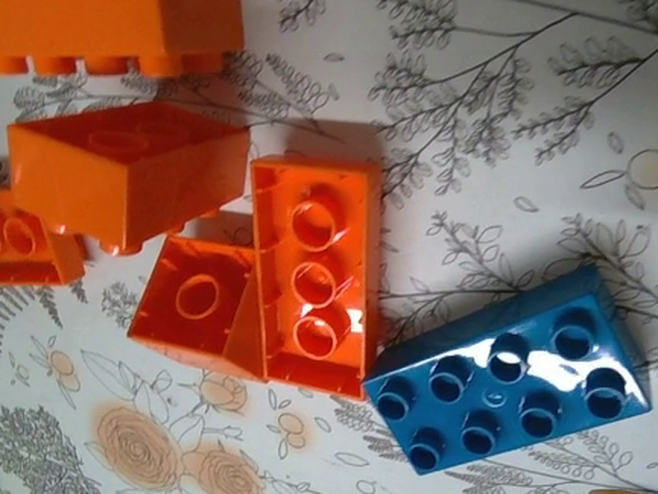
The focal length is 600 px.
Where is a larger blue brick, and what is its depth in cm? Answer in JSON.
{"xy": [543, 364], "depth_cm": 13.5}
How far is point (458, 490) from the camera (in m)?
0.182
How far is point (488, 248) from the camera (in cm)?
14.9
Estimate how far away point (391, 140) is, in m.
0.147
